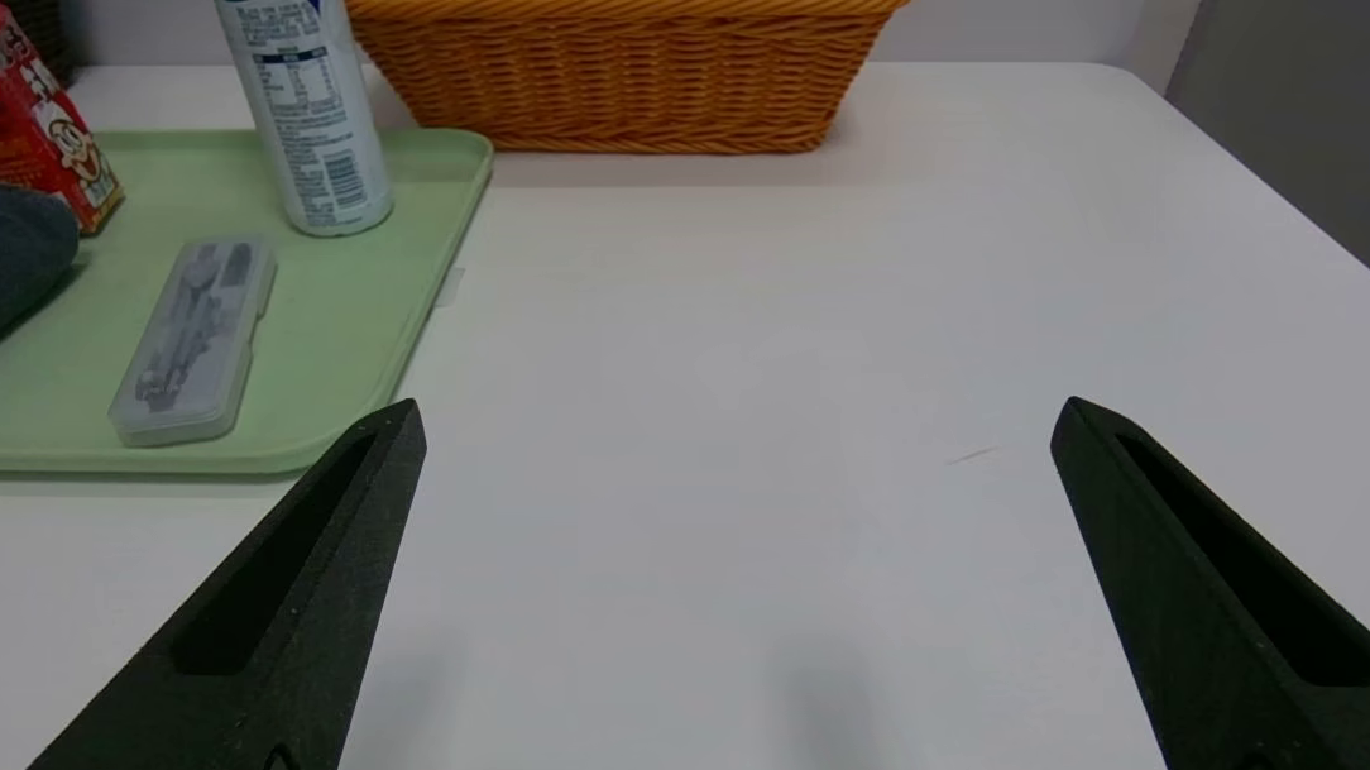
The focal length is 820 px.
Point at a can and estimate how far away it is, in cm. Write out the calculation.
Pixel: (290, 39)
Edge pixels: (257, 124), (366, 95)
Size in pixels = sqrt((366 - 257)^2 + (124 - 95)^2) = 113 px
Physical size: about 4.7 cm
Distance = focal length * physical size / size in pixels = 820 * 4.7 / 113 = 34.1 cm
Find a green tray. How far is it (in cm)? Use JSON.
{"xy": [9, 415], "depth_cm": 28.9}
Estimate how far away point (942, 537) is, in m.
0.245
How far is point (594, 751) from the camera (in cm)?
19.7
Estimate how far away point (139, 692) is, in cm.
7.0
